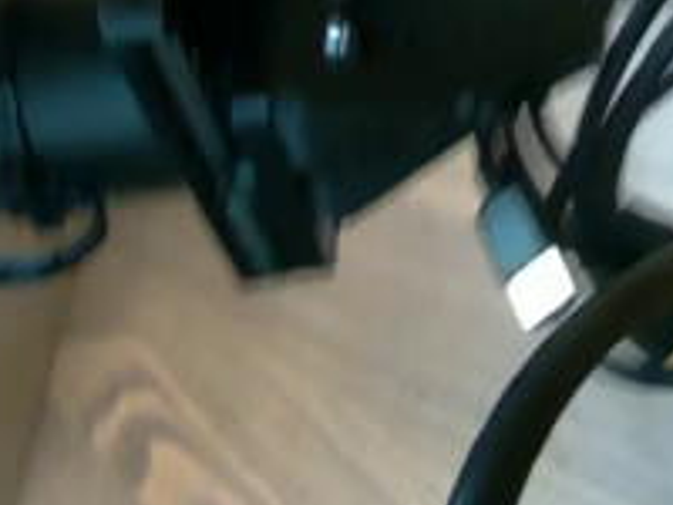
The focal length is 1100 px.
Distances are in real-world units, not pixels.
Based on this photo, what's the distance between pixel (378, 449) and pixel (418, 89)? 36.3 cm
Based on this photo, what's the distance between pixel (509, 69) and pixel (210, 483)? 51.6 cm
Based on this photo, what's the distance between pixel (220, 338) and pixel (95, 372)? 19.2 cm
